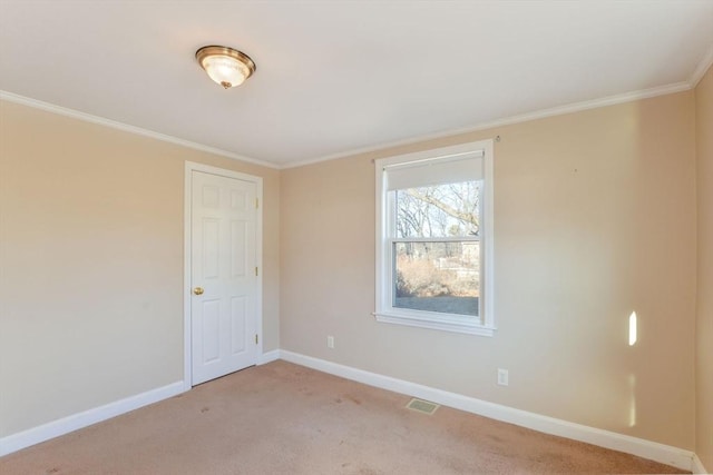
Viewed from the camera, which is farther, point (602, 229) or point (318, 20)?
point (602, 229)

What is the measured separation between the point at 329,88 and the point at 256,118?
80 centimetres

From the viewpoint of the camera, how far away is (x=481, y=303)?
2.87 meters

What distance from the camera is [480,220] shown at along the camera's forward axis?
2.92 m

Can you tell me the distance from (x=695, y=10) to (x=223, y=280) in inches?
153

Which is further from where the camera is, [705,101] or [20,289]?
[20,289]

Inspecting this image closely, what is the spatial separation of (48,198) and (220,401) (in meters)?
2.09

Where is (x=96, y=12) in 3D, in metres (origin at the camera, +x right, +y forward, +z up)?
(-1.14, 1.50, 0.98)

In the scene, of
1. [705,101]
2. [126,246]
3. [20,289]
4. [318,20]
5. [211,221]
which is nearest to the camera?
[318,20]

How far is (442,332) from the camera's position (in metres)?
3.04

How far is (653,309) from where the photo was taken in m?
2.22

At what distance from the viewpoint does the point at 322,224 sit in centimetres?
389

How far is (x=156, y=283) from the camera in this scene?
311 centimetres

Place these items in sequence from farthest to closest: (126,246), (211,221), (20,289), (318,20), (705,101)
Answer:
(211,221), (126,246), (20,289), (705,101), (318,20)

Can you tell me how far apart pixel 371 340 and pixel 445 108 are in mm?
2269

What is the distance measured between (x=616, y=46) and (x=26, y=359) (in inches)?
161

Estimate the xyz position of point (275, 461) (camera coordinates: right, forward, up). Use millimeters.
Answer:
(-522, 2225, -1446)

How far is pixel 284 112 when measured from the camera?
103 inches

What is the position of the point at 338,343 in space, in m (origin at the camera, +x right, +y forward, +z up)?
(-0.20, 3.73, -1.15)

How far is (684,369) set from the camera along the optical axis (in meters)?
2.13

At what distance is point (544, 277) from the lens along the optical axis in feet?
8.51

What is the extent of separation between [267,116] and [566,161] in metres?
2.27
